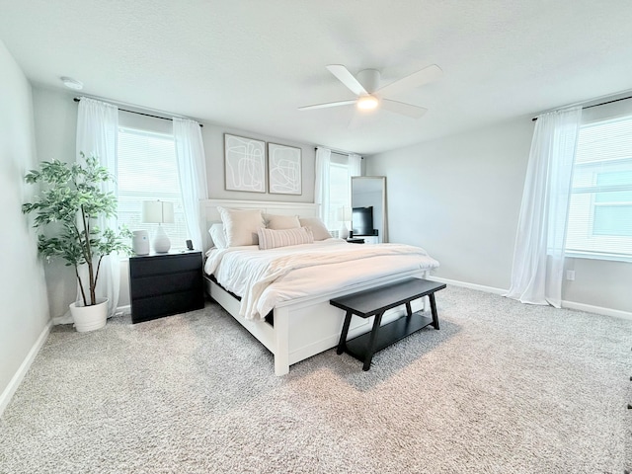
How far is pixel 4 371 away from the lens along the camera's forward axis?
160 cm

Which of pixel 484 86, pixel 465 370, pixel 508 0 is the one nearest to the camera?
pixel 508 0

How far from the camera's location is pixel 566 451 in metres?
1.26

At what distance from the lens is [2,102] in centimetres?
185

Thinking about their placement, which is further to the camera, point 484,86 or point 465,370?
point 484,86

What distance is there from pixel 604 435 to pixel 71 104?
5.02 m

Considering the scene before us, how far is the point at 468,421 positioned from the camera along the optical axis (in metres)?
1.45

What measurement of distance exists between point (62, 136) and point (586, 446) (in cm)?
479

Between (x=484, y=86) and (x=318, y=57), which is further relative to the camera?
(x=484, y=86)

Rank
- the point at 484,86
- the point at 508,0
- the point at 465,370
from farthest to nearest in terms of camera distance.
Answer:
the point at 484,86
the point at 465,370
the point at 508,0

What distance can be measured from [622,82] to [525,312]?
2550mm

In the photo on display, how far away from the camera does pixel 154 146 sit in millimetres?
3238

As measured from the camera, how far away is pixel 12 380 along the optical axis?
1674 mm

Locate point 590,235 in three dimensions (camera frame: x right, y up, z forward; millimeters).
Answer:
(3309, 18, 3094)

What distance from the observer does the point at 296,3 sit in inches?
61.9

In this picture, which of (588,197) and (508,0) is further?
(588,197)

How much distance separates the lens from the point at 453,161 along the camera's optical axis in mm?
4207

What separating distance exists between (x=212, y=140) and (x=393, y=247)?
2886 mm

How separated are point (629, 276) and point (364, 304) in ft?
10.6

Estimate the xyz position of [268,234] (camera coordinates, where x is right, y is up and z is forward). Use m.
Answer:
(-0.58, 0.03, 3.12)

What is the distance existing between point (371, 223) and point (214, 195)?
3.03 m

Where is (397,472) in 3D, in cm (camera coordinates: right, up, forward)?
(37, -106, 115)

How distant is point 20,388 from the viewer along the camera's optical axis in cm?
171
